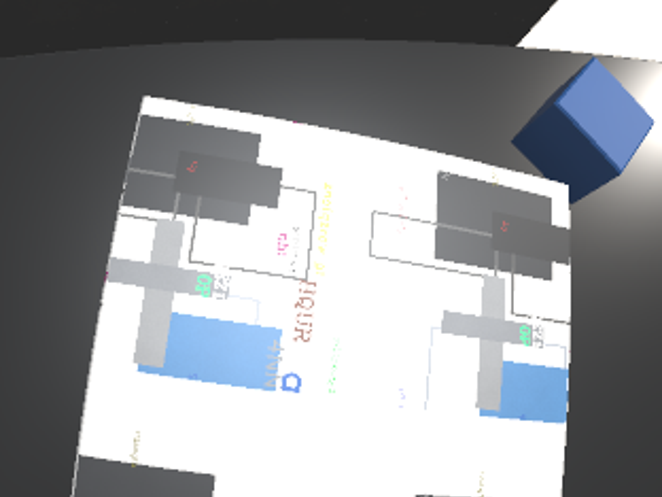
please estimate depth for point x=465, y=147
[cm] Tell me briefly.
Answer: In this image, the depth of point x=465, y=147 is roughly 34.3cm.
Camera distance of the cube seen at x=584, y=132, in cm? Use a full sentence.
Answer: In this image, the depth of the cube seen at x=584, y=132 is roughly 30.7cm.
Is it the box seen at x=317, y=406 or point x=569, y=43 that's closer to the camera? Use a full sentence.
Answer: In this photo, of the box seen at x=317, y=406 and point x=569, y=43, the one closer to the camera is the box seen at x=317, y=406.
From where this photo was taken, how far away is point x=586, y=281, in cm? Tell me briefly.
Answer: Looking through the camera, point x=586, y=281 is about 34.0cm away.
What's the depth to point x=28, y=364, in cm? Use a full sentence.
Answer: Seen from the camera, point x=28, y=364 lies at a depth of 25.8cm.
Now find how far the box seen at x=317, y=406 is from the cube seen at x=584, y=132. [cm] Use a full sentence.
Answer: The segment joining the cube seen at x=584, y=132 and the box seen at x=317, y=406 has a length of 19.5cm.
